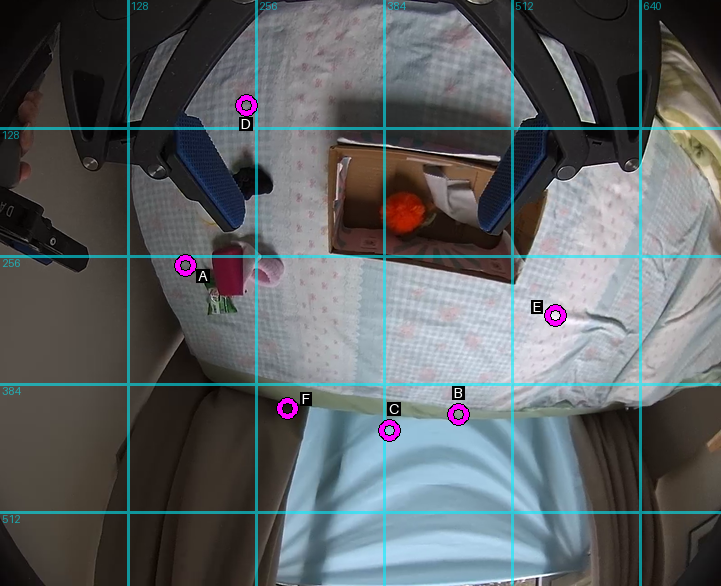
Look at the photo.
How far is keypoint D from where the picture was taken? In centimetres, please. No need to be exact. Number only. 35
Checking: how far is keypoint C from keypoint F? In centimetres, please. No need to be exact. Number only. 43
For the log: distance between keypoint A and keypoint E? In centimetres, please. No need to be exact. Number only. 91
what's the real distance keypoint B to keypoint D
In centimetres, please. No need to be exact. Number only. 99
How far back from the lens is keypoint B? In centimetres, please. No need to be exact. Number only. 84
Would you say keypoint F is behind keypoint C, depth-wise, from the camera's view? No.
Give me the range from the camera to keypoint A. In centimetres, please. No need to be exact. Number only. 57
